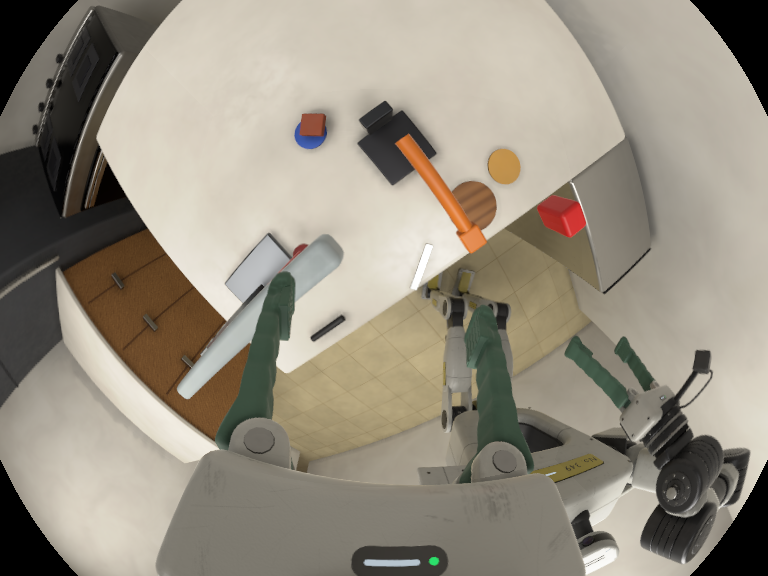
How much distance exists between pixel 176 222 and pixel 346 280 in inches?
17.50

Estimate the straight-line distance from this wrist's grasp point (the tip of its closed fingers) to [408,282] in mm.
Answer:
343

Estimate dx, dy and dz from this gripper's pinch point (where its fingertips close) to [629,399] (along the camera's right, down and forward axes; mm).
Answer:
(292, 118, 2)

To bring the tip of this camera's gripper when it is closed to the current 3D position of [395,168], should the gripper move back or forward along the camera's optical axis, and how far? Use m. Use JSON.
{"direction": "forward", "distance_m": 0.226}

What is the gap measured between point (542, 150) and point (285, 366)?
79.6 centimetres

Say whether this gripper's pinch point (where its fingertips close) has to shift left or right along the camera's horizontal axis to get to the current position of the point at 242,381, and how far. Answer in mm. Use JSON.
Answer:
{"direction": "left", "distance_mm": 52}

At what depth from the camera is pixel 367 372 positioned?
1859mm

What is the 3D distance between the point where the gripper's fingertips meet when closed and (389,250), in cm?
32.1

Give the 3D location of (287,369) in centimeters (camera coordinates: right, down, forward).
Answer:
(-26.2, 22.2, 63.1)

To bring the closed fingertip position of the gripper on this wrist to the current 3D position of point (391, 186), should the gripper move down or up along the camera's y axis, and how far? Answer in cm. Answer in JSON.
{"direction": "up", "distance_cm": 19.7}

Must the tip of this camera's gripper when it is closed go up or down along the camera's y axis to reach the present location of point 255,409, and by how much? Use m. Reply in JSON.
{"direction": "down", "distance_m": 0.026}

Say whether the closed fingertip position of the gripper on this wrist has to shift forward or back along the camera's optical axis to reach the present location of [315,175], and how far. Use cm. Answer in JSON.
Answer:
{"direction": "forward", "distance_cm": 24.4}

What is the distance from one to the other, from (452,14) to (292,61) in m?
0.32

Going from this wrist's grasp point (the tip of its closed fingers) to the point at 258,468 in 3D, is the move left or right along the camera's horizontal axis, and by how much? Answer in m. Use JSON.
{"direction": "left", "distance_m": 0.029}

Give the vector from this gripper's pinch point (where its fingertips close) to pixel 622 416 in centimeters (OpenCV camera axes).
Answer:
(28.6, 14.0, 0.2)

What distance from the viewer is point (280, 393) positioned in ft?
6.60

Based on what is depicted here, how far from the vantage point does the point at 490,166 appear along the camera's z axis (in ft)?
1.32

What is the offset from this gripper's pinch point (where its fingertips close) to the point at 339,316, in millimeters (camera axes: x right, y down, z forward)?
(-96, 47, 365)

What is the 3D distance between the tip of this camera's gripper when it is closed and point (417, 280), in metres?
0.34

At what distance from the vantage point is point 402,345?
1.74m
